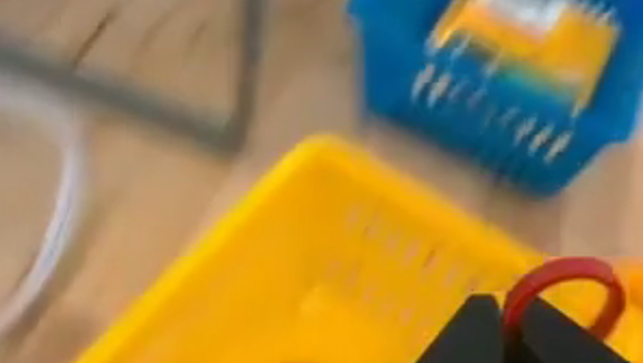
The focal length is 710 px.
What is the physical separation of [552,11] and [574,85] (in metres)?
0.051

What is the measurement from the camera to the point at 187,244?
0.255m

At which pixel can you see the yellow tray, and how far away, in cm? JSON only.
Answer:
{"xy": [313, 274], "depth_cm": 24.0}

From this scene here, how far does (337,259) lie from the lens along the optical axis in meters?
0.232

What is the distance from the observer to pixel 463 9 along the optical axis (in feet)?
1.069

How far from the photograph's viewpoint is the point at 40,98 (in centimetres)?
29.0

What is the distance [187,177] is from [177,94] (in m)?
0.043

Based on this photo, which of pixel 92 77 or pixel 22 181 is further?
pixel 92 77

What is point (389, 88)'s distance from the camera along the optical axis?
0.283 metres

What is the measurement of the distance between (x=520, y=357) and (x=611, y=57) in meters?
0.274

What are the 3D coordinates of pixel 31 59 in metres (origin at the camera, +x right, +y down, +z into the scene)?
(-0.111, -0.047, 0.299)

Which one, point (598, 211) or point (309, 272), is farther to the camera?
point (598, 211)

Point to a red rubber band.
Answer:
(572,292)

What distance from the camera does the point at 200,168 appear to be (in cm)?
27.7

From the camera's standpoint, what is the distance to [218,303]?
0.200 meters

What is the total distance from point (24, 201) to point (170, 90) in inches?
2.86

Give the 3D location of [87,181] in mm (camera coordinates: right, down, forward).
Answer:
(-81, 0, 267)

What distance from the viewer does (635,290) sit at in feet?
0.849

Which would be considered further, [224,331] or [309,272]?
[309,272]
